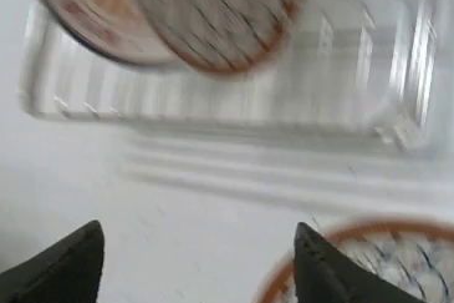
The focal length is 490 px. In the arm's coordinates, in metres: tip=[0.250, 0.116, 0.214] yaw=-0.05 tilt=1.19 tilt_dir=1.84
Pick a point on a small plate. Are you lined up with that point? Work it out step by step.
Small plate: pixel (439, 264)
Where the gripper would land, going straight down: (400, 253)
Error right in the picture ≈ 0.025 m
Error up in the picture ≈ -0.007 m
Picture right, in the arm's axes = (cos(yaw), sin(yaw)) = (cos(-0.05), sin(-0.05)) = (0.999, -0.050)
Picture up, in the arm's axes = (-sin(yaw), cos(yaw)) = (0.050, 0.999)
Move = error right × picture right + error up × picture up = 0.025 × (0.999, -0.050) + (-0.007) × (0.050, 0.999) = (0.025, -0.008) m
Goal = tip + move = (0.250, 0.116) + (0.025, -0.008) = (0.275, 0.108) m
Distance to move = √(0.025² + (-0.008)²) = 0.026 m
Lined up (within 0.02 m)? 0.026 ≥ 0.02, so no
